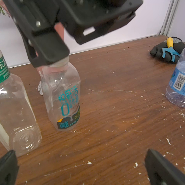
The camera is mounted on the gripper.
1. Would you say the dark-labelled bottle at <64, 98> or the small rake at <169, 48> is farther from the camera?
the small rake
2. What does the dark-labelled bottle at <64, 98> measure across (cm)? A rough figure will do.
approximately 7 cm
